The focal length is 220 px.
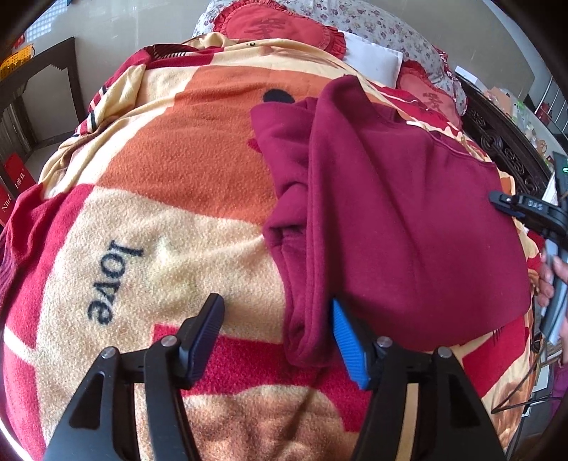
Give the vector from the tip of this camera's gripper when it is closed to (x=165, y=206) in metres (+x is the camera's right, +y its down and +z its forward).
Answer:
(-0.074, -0.059, 0.003)

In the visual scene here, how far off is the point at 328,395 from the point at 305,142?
7.11 inches

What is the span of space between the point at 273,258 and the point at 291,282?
0.021 meters

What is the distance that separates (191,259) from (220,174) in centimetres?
6.9

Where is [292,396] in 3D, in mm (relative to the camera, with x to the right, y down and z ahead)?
(10, 85, 99)

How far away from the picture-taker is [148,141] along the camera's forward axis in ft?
0.480

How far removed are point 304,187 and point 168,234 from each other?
9.2 centimetres

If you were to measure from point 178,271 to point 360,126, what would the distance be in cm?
18.6

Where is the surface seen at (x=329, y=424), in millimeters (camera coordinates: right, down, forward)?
(33, 110, 93)

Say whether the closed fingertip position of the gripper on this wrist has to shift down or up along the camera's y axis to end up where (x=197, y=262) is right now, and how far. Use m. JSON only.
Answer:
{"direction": "up", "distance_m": 0.023}

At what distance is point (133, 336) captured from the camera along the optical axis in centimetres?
9.4

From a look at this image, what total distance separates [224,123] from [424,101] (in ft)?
2.933

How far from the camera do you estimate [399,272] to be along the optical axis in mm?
115

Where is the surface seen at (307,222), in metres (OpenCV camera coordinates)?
(0.018, -0.011, 0.118)

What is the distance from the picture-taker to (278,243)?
13.4 cm

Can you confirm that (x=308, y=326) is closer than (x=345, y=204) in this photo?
Yes

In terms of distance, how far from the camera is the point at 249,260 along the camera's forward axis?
0.133 metres

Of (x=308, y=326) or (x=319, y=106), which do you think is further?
(x=319, y=106)

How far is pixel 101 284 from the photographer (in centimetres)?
9.6

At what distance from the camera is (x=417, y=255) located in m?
0.121

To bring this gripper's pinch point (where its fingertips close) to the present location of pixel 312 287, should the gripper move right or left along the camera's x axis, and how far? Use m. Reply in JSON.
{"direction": "right", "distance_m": 0.019}

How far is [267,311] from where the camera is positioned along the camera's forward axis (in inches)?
4.83

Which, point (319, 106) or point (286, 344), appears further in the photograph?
point (319, 106)

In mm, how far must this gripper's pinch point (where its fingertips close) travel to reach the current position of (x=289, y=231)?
42

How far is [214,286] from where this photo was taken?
0.122 m
